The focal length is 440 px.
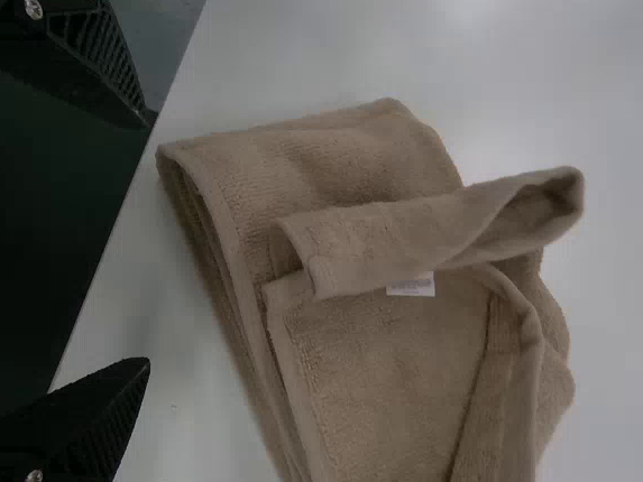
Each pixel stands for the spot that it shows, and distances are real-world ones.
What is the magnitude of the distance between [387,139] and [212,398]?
0.178 m

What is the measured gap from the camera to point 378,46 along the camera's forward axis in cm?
35.2

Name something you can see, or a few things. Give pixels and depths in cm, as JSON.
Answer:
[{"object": "white tag", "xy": [412, 285], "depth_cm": 24.2}]

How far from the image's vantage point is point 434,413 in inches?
8.90

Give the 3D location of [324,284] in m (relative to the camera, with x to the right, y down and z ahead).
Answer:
(0.002, 0.020, 0.200)

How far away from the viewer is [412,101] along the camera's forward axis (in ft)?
1.137

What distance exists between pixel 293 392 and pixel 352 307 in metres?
0.052

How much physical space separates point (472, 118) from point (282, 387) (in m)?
0.279

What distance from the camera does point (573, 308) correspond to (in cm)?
34.5

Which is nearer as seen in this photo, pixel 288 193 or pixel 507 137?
pixel 288 193

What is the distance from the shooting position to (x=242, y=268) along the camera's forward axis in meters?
0.205

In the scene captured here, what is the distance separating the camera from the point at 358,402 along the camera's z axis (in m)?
0.211

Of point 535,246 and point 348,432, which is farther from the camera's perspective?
point 535,246

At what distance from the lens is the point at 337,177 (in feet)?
0.804

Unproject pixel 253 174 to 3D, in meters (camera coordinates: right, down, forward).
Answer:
(-0.034, -0.034, 0.222)

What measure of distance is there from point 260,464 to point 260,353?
6.2 centimetres

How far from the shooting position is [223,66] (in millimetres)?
286

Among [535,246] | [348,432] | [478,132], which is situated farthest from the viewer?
[478,132]
